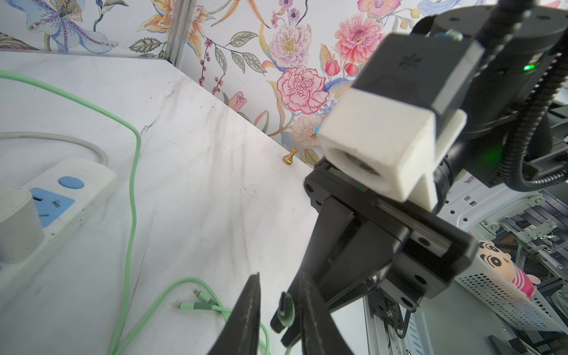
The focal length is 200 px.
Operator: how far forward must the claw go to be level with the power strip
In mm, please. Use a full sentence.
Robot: The approach depth from the fingertips to the power strip is about 124 mm.
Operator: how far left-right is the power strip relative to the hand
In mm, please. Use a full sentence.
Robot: The arm's lateral step to align the jaws with the power strip is 209 mm to the left.
